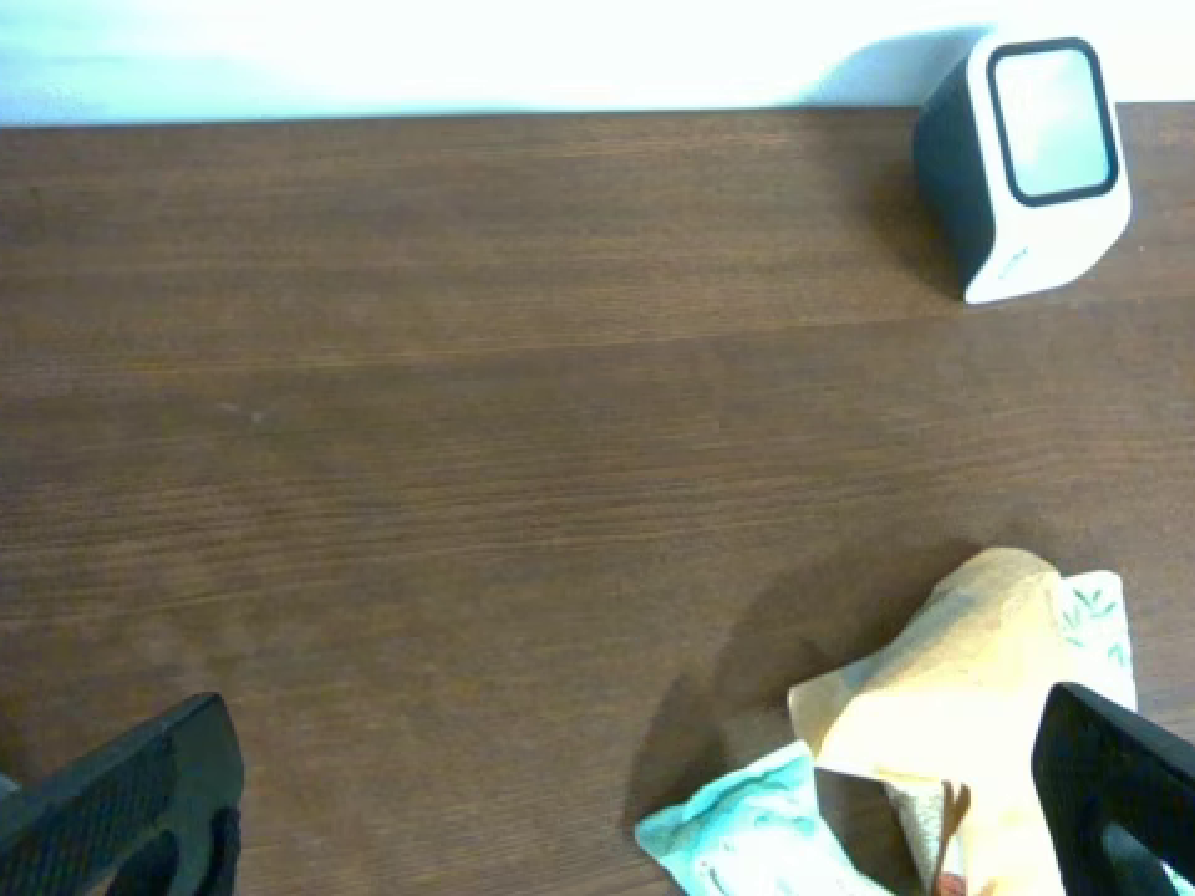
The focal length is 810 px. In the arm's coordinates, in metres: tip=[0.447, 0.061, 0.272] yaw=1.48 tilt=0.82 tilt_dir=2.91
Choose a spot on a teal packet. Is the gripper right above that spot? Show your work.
Teal packet: pixel (743, 844)
Spot straight below the gripper: (539, 742)
Offset right in the picture ≈ 0.083 m
Offset up in the picture ≈ -0.039 m
Picture right, in the arm's axes = (cos(yaw), sin(yaw)) = (cos(1.48), sin(1.48)) = (0.091, 0.996)
Picture up, in the arm's axes = (-sin(yaw), cos(yaw)) = (-0.996, 0.091)
Move = offset right × picture right + offset up × picture up = 0.083 × (0.091, 0.996) + (-0.039) × (-0.996, 0.091) = (0.046, 0.079) m
New position = tip + move = (0.447, 0.061) + (0.046, 0.079) = (0.493, 0.140) m
Length of the move = √(0.046² + 0.079²) = 0.091 m
Lined up (within 0.02 m)? 0.091 ≥ 0.02, so no
